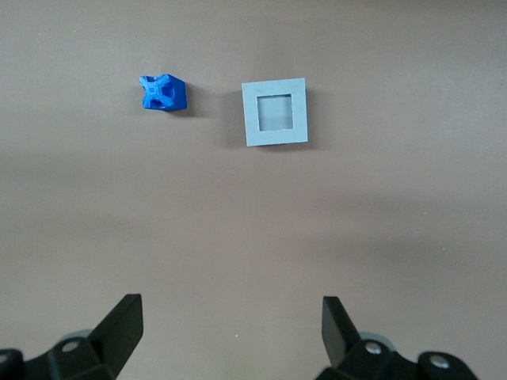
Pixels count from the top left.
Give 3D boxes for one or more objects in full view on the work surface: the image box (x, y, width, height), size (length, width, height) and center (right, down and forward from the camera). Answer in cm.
- blue plastic cube: [139, 74, 48, 37]; [4.9, 4.9, 9.1]; [-13.5, -14.8, 48.0] cm

